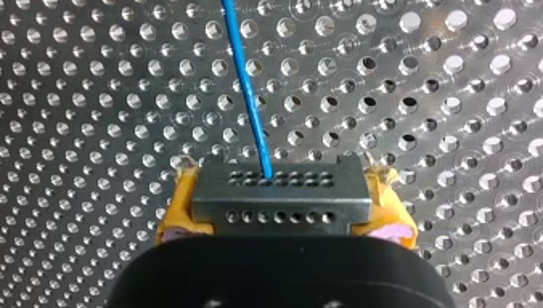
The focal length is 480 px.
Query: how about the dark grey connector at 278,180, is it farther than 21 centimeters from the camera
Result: no
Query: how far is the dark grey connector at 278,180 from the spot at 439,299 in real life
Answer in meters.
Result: 0.054 meters
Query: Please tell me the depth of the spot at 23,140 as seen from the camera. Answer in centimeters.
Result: 33.9 centimeters
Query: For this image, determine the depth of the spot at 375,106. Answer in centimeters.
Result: 24.8 centimeters
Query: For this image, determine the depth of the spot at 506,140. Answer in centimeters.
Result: 23.1 centimeters
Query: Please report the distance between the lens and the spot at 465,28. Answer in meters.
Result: 0.216 meters
